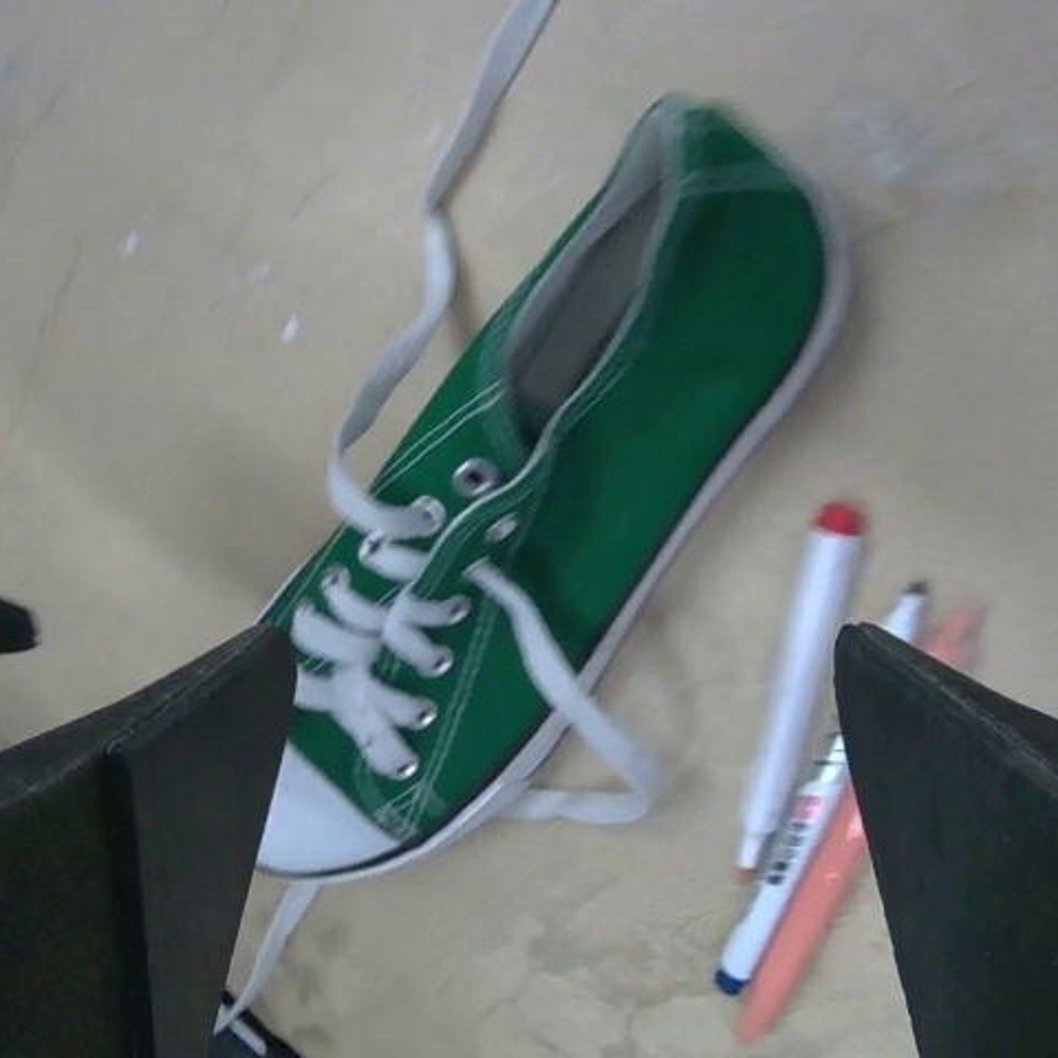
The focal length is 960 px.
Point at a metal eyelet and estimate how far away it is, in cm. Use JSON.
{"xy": [479, 474], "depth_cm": 23.0}
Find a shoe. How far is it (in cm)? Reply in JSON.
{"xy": [633, 369], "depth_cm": 21.8}
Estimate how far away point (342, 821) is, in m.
0.278
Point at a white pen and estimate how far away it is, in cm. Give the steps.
Pixel: (829, 567)
Opposite edges: (752, 869), (845, 506)
Size in the image = √((845 - 752)² + (869 - 506)²) = 375 px
Real size ≈ 10.5 cm
Depth = focal length × real size / size in the image = 960 × 10.5 / 375 = 26.9 cm
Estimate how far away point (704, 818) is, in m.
0.279
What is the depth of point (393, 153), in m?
0.284
